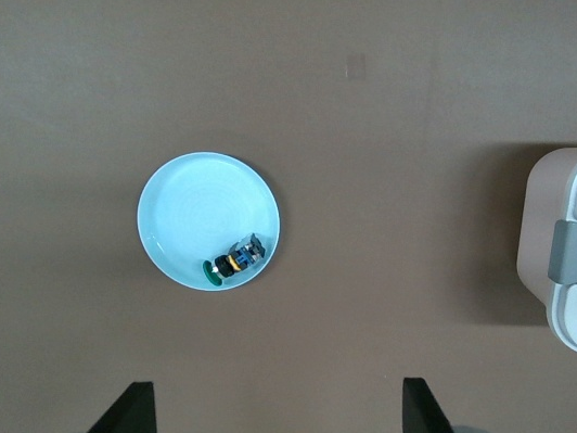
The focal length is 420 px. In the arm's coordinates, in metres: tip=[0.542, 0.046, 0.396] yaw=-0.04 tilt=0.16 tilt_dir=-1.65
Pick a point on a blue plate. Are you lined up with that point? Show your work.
Blue plate: at (204, 200)
Spot straight below the gripper: (302, 200)
Offset right in the image ≈ -0.129 m
Offset up in the image ≈ 0.003 m
Image right, in the arm's axes = (cos(yaw), sin(yaw)) = (cos(-0.04), sin(-0.04)) = (0.999, -0.040)
Image up, in the arm's axes = (-sin(yaw), cos(yaw)) = (0.040, 0.999)
Move = offset right * image right + offset up * image up = -0.129 * (0.999, -0.040) + 0.003 * (0.040, 0.999) = (-0.129, 0.008) m
Goal = tip + move = (0.542, 0.046) + (-0.129, 0.008) = (0.413, 0.054) m
Distance to move = sqrt((-0.129)^2 + 0.008^2) = 0.129 m
Lined up (within 0.02 m)? 0.129 >= 0.02, so no
